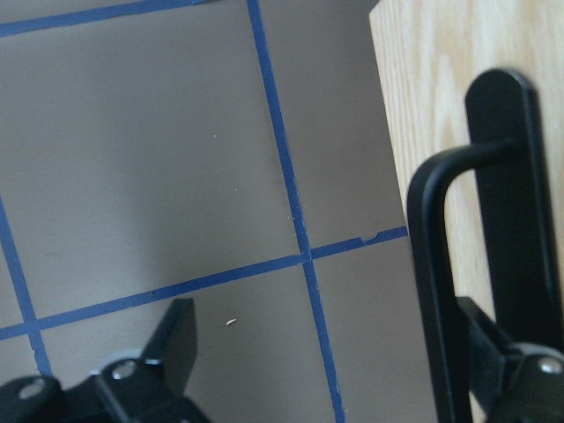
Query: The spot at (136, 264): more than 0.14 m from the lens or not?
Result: yep
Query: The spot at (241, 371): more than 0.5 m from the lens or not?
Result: nope
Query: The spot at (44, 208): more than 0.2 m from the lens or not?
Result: yep
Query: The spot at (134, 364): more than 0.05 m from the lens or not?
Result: yep
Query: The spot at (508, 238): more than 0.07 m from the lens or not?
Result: yep
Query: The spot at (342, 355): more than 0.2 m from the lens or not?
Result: yep
